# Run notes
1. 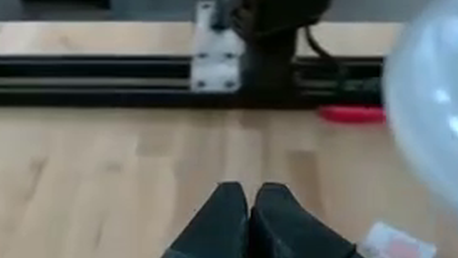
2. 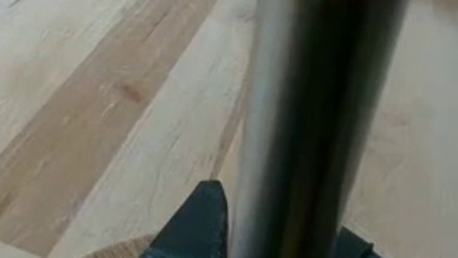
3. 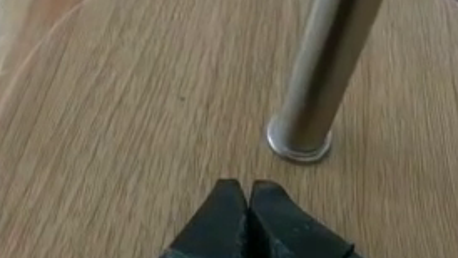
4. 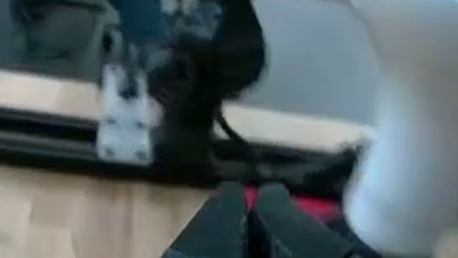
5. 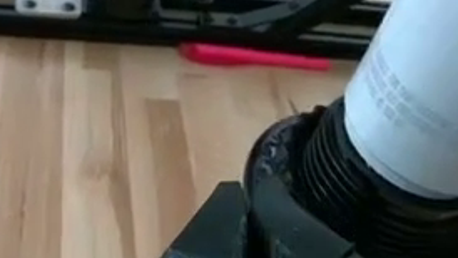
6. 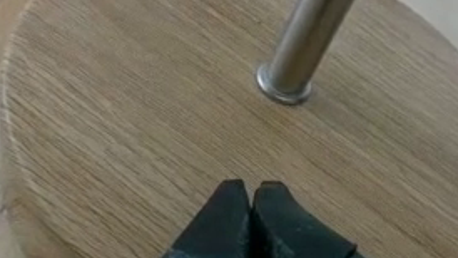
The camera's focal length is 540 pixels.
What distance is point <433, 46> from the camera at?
169 mm
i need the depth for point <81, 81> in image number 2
231 mm
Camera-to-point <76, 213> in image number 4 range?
476 mm
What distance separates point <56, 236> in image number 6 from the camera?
110 mm
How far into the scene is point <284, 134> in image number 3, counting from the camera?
118 mm
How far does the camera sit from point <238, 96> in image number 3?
130 mm
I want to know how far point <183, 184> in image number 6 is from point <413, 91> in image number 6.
75 mm
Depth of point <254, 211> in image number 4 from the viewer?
90 mm
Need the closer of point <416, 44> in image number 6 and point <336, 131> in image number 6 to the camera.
Point <336, 131> in image number 6
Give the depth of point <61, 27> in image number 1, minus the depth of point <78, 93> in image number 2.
480 mm
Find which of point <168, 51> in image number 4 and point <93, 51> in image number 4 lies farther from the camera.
Point <93, 51> in image number 4
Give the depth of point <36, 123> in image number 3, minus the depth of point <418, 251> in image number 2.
-77 mm
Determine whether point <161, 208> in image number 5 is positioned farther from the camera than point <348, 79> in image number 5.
No
